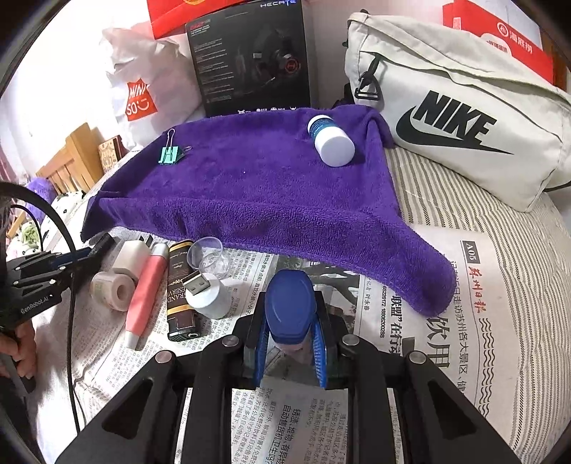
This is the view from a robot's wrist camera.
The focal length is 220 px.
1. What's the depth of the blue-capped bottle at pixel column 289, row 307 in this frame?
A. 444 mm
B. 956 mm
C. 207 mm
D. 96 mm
D.
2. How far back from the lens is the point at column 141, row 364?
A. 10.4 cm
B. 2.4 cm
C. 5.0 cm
A.
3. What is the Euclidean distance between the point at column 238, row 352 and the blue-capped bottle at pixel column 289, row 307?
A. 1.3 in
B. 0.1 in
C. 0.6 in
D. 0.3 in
A.
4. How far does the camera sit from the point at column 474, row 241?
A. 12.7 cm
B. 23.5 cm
A.
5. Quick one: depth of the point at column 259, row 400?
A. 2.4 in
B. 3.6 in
B.
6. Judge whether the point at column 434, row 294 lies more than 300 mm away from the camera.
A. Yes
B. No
B.
